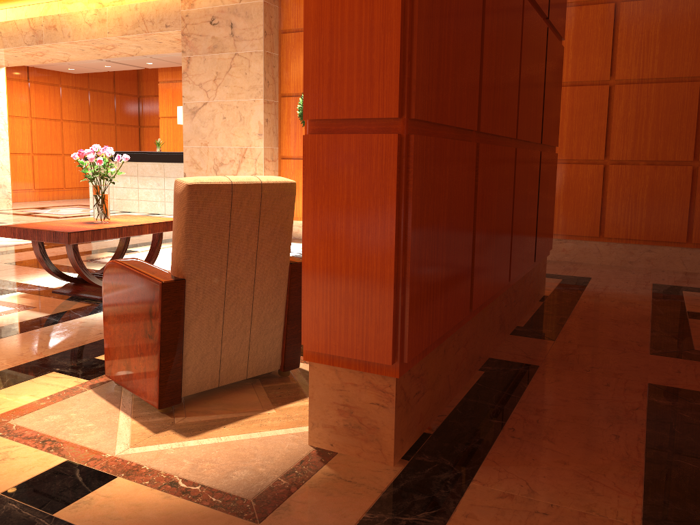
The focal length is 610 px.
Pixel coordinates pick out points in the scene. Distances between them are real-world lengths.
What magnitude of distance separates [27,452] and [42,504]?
380 mm

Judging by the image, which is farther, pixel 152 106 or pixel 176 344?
pixel 152 106

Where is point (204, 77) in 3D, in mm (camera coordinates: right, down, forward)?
(-1932, -2127, 8017)

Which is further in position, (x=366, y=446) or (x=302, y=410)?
(x=302, y=410)

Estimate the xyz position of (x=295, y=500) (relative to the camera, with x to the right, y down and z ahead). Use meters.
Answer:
(-0.17, 0.80, 1.86)

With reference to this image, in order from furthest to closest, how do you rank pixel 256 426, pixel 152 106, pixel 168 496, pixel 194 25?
pixel 152 106 > pixel 194 25 > pixel 256 426 > pixel 168 496

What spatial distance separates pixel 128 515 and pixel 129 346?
0.91 m

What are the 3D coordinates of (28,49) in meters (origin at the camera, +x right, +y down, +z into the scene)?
(-5.19, -3.04, 9.77)

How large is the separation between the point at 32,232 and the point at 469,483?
11.5 ft

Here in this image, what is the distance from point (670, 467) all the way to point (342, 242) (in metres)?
1.38

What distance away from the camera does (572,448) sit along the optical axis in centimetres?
223

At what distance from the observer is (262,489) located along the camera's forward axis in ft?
6.29

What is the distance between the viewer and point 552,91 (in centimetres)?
424

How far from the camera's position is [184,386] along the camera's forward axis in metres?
2.50

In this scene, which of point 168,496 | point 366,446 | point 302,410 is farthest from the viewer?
point 302,410

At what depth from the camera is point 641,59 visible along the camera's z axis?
19.6ft

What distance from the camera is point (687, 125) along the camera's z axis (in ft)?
19.2

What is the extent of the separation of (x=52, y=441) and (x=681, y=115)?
235 inches

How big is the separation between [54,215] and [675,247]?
9.62 metres

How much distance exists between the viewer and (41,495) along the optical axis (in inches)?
73.2

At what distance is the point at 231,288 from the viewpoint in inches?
100

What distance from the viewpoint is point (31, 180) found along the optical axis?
1363 cm
